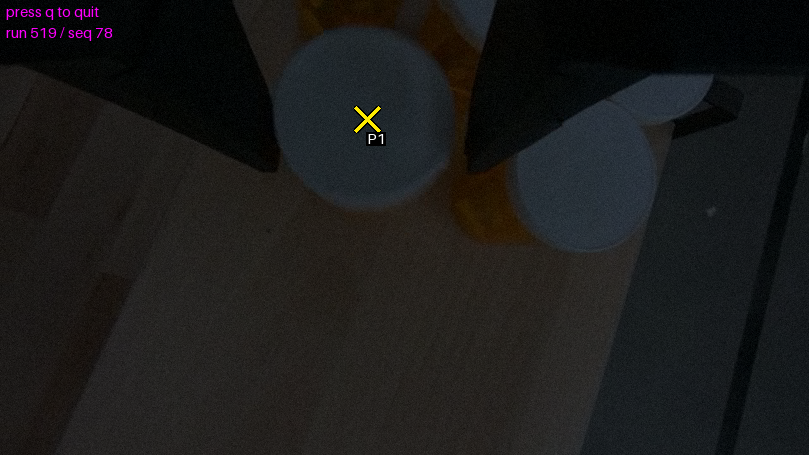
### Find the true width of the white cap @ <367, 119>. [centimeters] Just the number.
4.0

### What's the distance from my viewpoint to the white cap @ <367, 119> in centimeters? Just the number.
9.1

